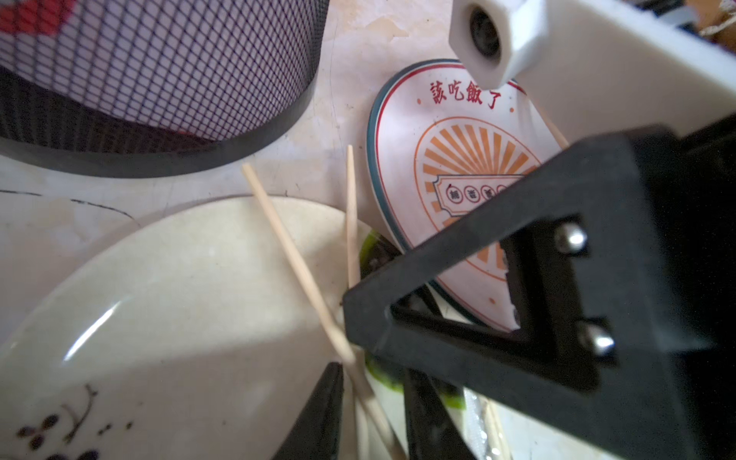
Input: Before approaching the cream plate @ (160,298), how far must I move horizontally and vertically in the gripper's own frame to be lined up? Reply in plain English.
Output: The in-plane displacement from the gripper axis to the cream plate @ (160,298) amounts to 8.1 cm to the left and 2.1 cm up.
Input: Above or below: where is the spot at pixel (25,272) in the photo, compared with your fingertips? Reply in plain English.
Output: The spot at pixel (25,272) appears above the fingertips in the photo.
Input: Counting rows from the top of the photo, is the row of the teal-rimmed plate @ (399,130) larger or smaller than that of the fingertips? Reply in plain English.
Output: The row number is smaller for the teal-rimmed plate @ (399,130).
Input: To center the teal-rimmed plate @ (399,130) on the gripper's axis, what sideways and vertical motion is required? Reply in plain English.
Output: In the tool frame, pointing the fingers straight at the teal-rimmed plate @ (399,130) calls for a shift of 1.8 cm to the right and 6.5 cm up.
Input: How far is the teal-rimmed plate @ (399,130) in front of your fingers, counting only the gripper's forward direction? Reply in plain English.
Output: The remaining forward travel before the fingers are even with the teal-rimmed plate @ (399,130) is 11.5 cm.
